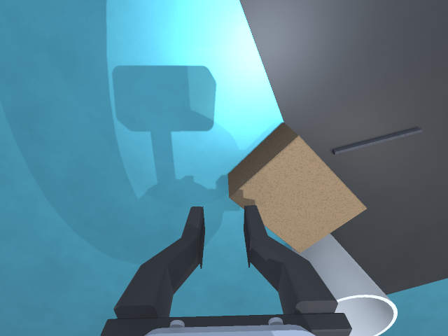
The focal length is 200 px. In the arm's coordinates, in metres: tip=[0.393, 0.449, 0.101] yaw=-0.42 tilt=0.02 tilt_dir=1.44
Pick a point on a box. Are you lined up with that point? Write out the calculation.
Box: pixel (293, 189)
Where the gripper would land: (223, 169)
Offset right in the picture: about 0.054 m
Offset up in the picture: about 0.002 m
Picture right, in the arm's axes = (cos(yaw), sin(yaw)) = (cos(-0.42), sin(-0.42)) = (0.913, -0.408)
Picture up, in the arm's axes = (-sin(yaw), cos(yaw)) = (0.408, 0.913)
Move = offset right * picture right + offset up * picture up = 0.054 * (0.913, -0.408) + 0.002 * (0.408, 0.913) = (0.050, -0.020) m
New position = tip + move = (0.393, 0.449) + (0.050, -0.020) = (0.443, 0.429) m
Distance to move = sqrt(0.050^2 + (-0.020)^2) = 0.054 m
Lined up (within 0.02 m)? 0.054 >= 0.02, so no
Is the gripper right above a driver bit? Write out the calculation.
Driver bit: pixel (377, 140)
Where the gripper would land: (223, 169)
Offset right in the picture: about 0.138 m
Offset up in the picture: about 0.029 m
Picture right, in the arm's axes = (cos(yaw), sin(yaw)) = (cos(-0.42), sin(-0.42)) = (0.913, -0.408)
Picture up, in the arm's axes = (-sin(yaw), cos(yaw)) = (0.408, 0.913)
Move = offset right * picture right + offset up * picture up = 0.138 * (0.913, -0.408) + 0.029 * (0.408, 0.913) = (0.138, -0.030) m
New position = tip + move = (0.393, 0.449) + (0.138, -0.030) = (0.531, 0.419) m
Distance to move = sqrt(0.138^2 + (-0.030)^2) = 0.141 m
Lined up (within 0.02 m)? 0.141 >= 0.02, so no
